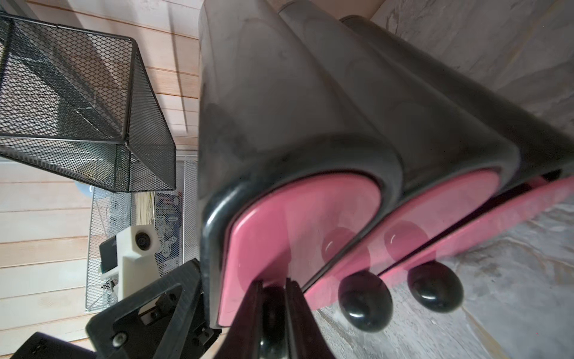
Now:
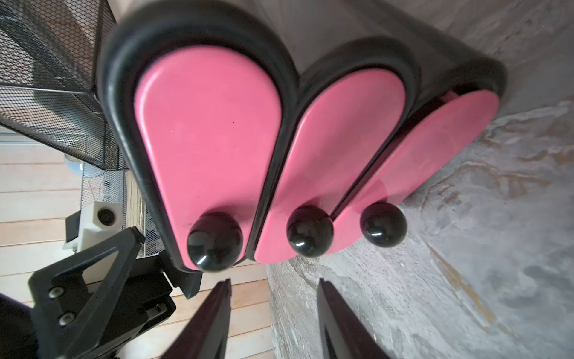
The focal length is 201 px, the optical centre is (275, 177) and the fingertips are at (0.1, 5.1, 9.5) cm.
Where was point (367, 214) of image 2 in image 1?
[417, 274]
